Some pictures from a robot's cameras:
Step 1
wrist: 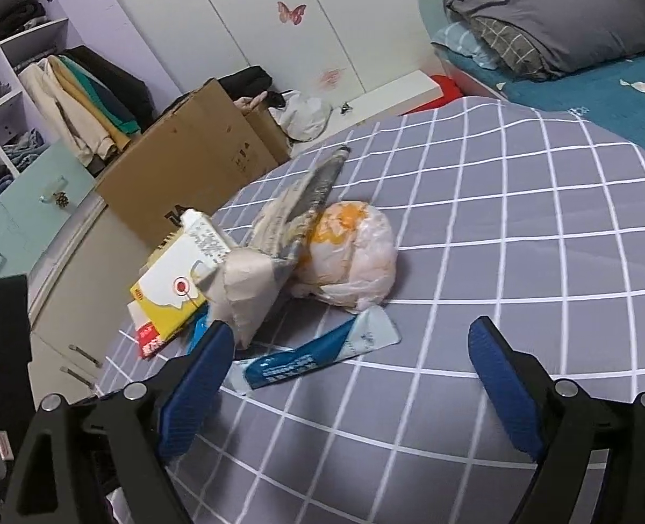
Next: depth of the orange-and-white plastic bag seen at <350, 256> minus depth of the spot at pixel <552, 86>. Something like -46.8 cm.
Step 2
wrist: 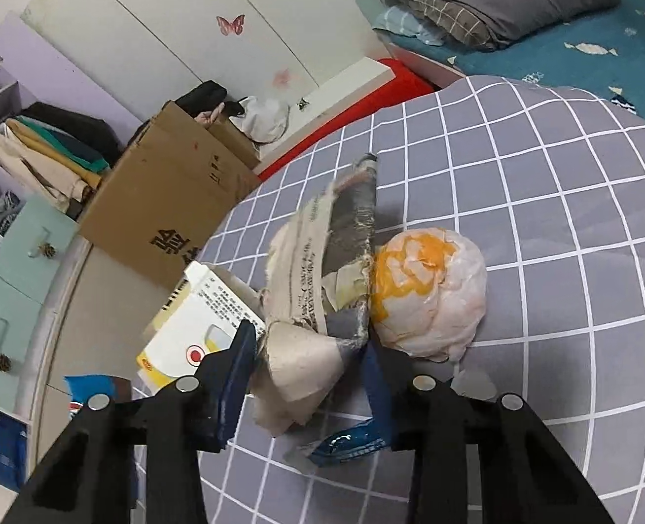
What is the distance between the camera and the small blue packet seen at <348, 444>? Depth: 12.3 cm.
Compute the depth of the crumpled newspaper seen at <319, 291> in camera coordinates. Looks like 12.4 cm.
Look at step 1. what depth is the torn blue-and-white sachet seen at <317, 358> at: I'd estimate 16.9 cm.
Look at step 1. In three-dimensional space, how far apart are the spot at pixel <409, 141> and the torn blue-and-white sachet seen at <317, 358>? About 20.6 cm.
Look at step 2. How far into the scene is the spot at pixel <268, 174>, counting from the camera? About 116.2 cm.
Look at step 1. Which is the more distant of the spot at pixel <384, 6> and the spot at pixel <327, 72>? I'd go with the spot at pixel <327, 72>.
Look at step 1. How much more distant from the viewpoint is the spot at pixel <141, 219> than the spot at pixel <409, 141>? Looks like 68.0 cm.
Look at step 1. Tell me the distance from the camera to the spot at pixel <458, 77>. Around 109.1 cm.
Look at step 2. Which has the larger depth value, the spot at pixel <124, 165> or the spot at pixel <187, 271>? The spot at pixel <124, 165>, by depth.
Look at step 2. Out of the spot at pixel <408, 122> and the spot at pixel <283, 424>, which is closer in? I'd say the spot at pixel <283, 424>.
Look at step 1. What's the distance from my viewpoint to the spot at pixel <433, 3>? Estimated at 100.5 cm.
